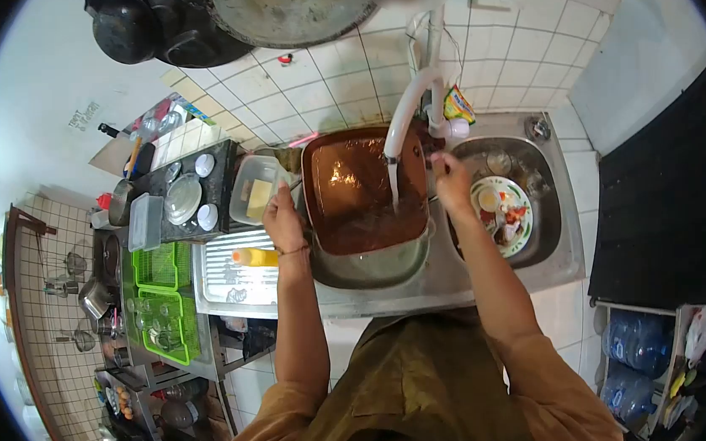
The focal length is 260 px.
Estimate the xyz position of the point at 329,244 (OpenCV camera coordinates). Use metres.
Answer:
(-0.049, 0.050, 0.543)

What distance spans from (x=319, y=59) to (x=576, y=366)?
1882 millimetres

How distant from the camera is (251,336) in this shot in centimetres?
77.8

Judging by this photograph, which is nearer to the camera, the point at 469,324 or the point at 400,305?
the point at 469,324

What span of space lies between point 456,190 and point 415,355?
284 millimetres

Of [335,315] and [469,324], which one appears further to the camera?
[335,315]

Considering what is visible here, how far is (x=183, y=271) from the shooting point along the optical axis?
942 millimetres

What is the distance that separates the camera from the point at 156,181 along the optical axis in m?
0.70

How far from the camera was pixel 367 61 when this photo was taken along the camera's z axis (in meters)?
0.45

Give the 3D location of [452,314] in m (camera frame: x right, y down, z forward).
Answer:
(0.231, 0.220, 0.549)

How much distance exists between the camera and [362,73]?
0.48 m

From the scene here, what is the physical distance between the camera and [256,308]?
68.6 centimetres

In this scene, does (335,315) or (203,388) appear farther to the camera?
(203,388)

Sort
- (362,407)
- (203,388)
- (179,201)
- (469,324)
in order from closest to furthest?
1. (362,407)
2. (469,324)
3. (179,201)
4. (203,388)

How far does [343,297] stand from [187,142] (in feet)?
2.44

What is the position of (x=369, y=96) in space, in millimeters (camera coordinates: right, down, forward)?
(39, -292, 559)

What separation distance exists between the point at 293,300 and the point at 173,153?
794mm

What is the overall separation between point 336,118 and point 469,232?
0.45m

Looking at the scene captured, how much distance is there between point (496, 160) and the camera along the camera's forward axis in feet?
2.23

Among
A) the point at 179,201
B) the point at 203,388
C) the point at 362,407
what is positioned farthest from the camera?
the point at 203,388

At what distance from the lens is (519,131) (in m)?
0.60

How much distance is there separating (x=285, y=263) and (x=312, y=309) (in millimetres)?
84

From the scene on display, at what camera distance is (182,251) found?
3.145 feet
